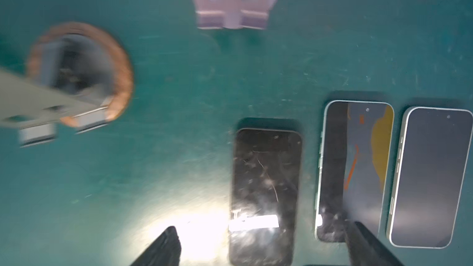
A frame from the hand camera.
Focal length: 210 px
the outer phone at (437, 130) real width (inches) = 3.0
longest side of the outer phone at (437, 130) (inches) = 5.9
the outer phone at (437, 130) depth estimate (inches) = 8.7
